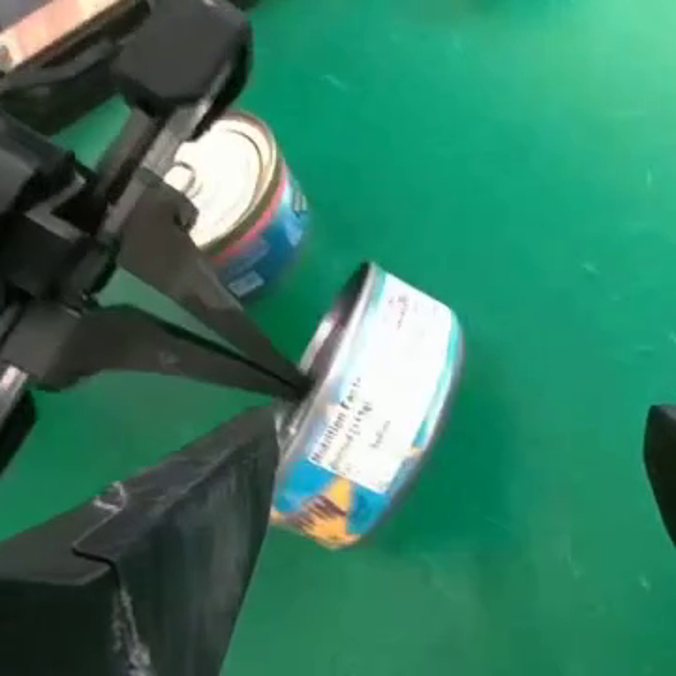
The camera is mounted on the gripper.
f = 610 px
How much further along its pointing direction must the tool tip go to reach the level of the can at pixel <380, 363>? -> 2.7 in
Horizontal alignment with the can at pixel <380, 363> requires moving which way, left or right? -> left
